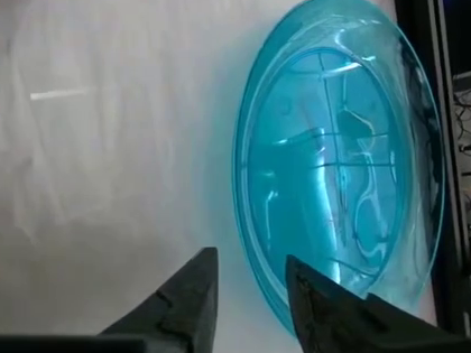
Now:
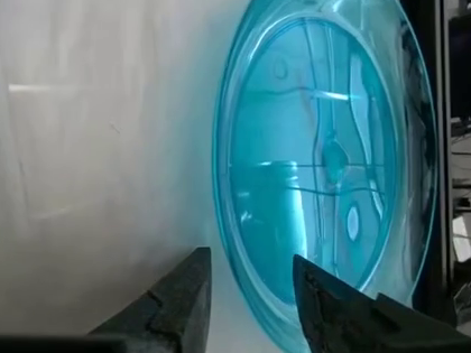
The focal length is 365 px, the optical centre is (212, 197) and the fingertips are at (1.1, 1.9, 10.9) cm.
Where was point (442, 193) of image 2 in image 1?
[451, 185]
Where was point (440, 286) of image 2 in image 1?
[455, 266]
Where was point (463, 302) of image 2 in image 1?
out of view
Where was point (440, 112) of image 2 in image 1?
[442, 109]
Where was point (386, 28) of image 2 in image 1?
[385, 51]
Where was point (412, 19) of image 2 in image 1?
[408, 27]
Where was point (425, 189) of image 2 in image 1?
[433, 187]
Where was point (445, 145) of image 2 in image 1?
[451, 137]
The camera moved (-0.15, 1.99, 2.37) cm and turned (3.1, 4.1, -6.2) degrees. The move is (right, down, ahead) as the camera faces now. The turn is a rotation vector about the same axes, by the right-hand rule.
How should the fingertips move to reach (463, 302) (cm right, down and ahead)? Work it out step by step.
In image 1: out of view, so can't triangulate
Estimated depth ~ 20.3 cm
Right of the camera ~ 14.1 cm
Down from the camera ~ 5.9 cm
From the fingertips = (right, down, depth) - fingertips = (14.1, 5.9, 20.3) - (1.1, 1.9, 10.9) = (13.0, 4.0, 9.4) cm
Between the fingers? no
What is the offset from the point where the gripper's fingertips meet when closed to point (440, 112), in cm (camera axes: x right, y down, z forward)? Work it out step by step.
In image 1: (442, 109)
Lens distortion: small
Without the rotation = (442, 109) rotated by (-3.1, -4.1, 6.2) degrees = (412, 155)
Disparity in y = 155 - 112 = 43 px
Pixels from centre = 155 - 197 = -42 px
Depth = (focal length * move down - pixels from centre * move ahead) / disparity = (365 * 1.99 - (-42) * 2.37) / 43 = (726.35 - (-99.54)) / 43 = 825.89 / 43 = 19.2 cm
Right of the camera = (x - centre x) * depth / focal length = (440 - 212) * 19.2 / 365 = 12.0 cm
Down from the camera = (y - centre y) * depth / focal length = (112 - 197) * 19.2 / 365 = -4.5 cm
From the fingertips = (right, down, depth) - fingertips = (12.0, -4.5, 19.2) - (1.1, 1.9, 10.9) = (10.9, -6.4, 8.3) cm
Between the fingers? no
